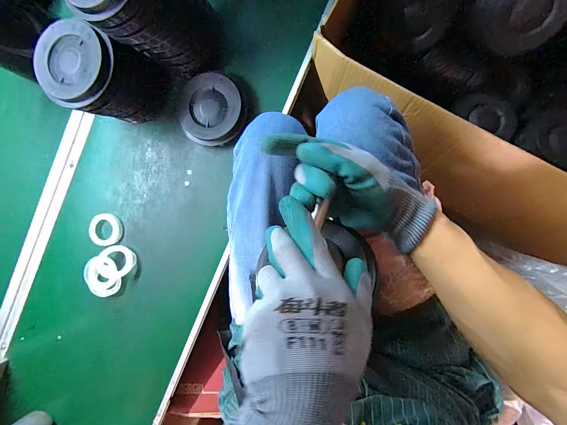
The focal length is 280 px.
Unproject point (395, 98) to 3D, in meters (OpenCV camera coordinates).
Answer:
(0.170, -0.173, 0.432)

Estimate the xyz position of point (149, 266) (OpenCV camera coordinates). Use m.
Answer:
(-0.251, 0.101, 0.531)

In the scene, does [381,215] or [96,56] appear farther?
[96,56]

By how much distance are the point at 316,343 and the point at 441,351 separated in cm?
28.6

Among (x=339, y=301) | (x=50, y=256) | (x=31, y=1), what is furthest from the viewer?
(x=50, y=256)

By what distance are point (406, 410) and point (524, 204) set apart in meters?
0.42

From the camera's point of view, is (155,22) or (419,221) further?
(155,22)

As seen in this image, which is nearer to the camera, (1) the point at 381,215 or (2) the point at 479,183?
(1) the point at 381,215

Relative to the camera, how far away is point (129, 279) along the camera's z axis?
1.710 feet

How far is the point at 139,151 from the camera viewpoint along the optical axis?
51.6 centimetres

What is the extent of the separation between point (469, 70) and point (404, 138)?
37.5 cm

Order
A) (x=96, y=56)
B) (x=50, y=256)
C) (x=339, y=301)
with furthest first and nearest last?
(x=50, y=256) > (x=96, y=56) > (x=339, y=301)

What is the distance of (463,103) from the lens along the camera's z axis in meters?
0.60

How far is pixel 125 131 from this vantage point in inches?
20.28

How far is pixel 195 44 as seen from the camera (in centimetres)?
46.0

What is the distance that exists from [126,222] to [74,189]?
0.13 meters

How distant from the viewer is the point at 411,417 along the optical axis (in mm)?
279

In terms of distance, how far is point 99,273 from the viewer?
1.645 ft

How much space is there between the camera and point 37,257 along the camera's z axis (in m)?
0.55

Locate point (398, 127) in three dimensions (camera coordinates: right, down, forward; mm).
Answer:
(134, -99, 330)

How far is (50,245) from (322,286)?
1.952 ft

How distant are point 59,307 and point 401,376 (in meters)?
0.65

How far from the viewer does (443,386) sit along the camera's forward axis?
0.36 meters
